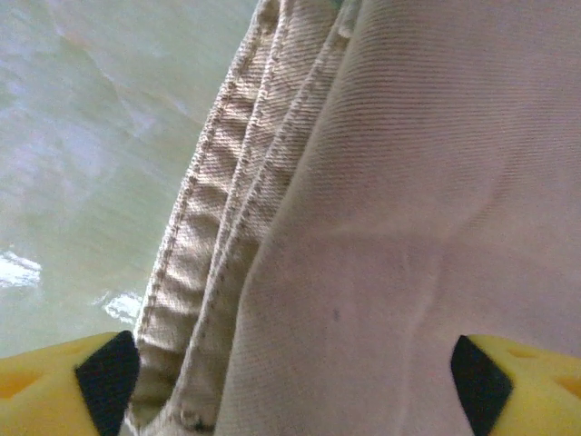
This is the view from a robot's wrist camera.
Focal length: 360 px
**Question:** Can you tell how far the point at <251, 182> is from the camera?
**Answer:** The camera sees the point at <251, 182> at a depth of 11.9 centimetres.

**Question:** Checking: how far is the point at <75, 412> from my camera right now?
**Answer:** Seen from the camera, the point at <75, 412> lies at a depth of 6.9 centimetres.

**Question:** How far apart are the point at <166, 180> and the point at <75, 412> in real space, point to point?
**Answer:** As the crow flies, the point at <166, 180> to the point at <75, 412> is 6.7 centimetres.

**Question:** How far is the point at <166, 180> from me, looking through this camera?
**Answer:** The camera sees the point at <166, 180> at a depth of 11.4 centimetres.

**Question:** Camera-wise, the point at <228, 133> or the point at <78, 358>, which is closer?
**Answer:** The nearer to the camera, of the point at <228, 133> and the point at <78, 358>, is the point at <78, 358>.

